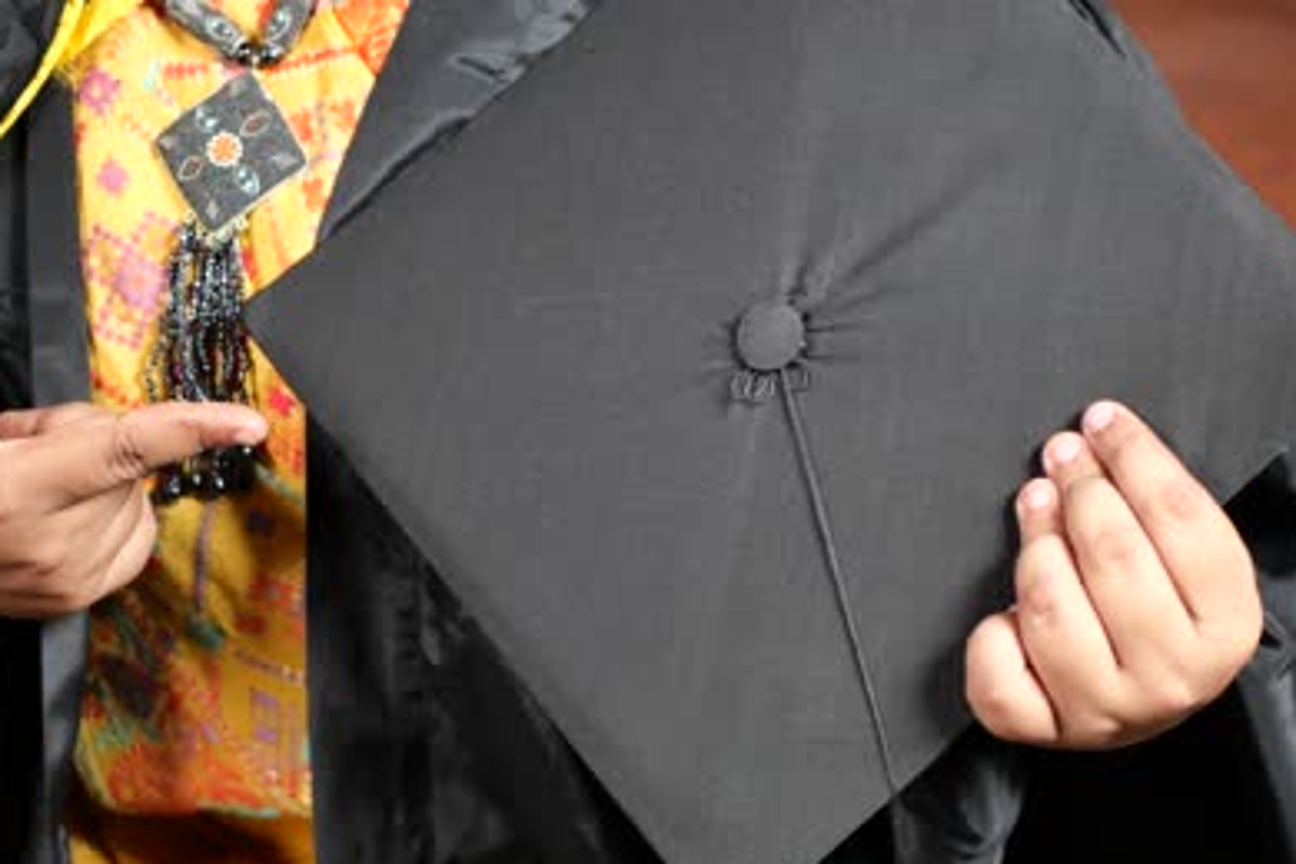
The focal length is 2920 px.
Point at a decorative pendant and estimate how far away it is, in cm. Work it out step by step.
Location: (214, 270)
Edge pixels: (191, 493), (240, 74)
Size in pixels = √((240 - 191)² + (493 - 74)²) = 422 px
True size ≈ 12.5 cm
Depth = focal length · true size / size in pixels = 2920 · 12.5 / 422 = 86.5 cm
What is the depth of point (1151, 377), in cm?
75.9
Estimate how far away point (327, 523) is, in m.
0.865
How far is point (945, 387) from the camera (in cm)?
76.7
